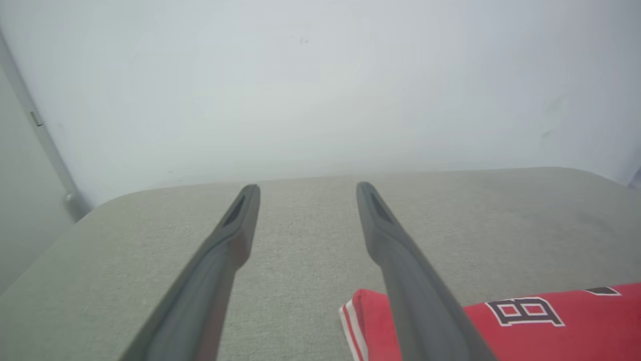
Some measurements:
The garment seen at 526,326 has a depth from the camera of 9.0 in.
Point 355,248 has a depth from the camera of 12.6 in.
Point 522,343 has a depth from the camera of 8.6 in.
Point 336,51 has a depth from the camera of 22.7 in.
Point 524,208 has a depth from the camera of 15.8 in.
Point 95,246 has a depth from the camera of 13.2 in.
